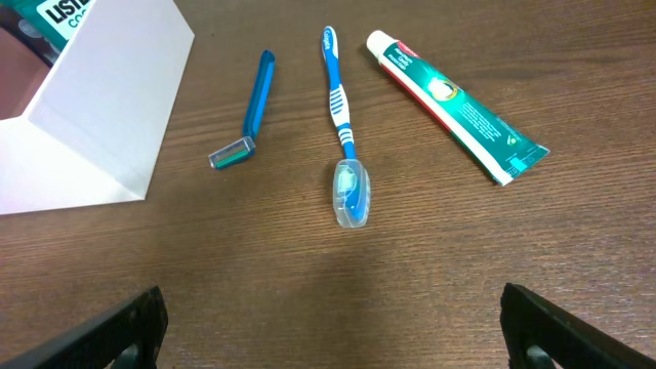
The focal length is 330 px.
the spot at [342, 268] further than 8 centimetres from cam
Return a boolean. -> True
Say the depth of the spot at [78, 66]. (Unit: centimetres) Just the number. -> 19.9
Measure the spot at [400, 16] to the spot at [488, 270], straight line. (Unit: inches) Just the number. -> 8.8
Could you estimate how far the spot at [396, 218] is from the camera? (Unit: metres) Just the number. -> 0.196
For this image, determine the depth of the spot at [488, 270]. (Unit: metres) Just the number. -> 0.171
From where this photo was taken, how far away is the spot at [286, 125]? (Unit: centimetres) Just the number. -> 25.1
